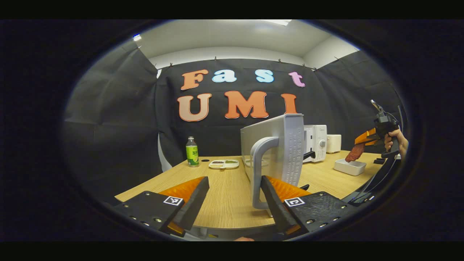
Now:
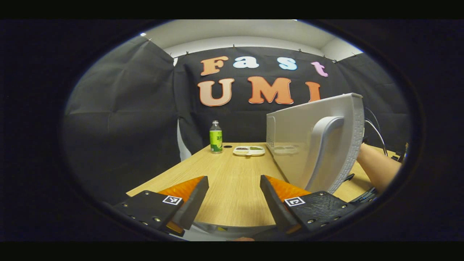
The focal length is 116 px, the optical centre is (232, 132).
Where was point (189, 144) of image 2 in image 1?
[169, 157]
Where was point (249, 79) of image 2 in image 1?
[226, 94]
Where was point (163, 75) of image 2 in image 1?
[145, 88]
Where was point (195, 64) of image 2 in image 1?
[177, 77]
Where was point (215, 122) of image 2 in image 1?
[191, 138]
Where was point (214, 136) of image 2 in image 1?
[190, 151]
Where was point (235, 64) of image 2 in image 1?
[213, 78]
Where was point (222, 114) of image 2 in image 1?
[200, 129]
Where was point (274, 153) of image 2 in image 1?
[247, 165]
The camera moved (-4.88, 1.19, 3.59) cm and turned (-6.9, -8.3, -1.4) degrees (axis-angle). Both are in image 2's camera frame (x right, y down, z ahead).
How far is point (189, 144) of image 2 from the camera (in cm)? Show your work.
Match in image 1: (169, 157)
Lens distortion: too large to triangulate
Depth ≈ 108.7 cm
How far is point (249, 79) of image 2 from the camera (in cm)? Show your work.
Match in image 1: (226, 94)
Lens distortion: too large to triangulate
Depth ≈ 86.3 cm
